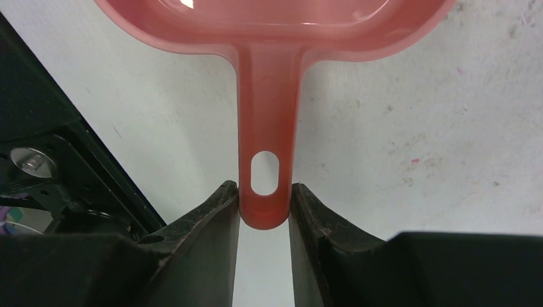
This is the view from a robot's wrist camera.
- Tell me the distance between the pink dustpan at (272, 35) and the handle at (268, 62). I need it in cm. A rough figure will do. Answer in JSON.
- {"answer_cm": 2}
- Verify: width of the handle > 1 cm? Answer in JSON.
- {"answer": true}
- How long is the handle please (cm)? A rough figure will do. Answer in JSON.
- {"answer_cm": 8}
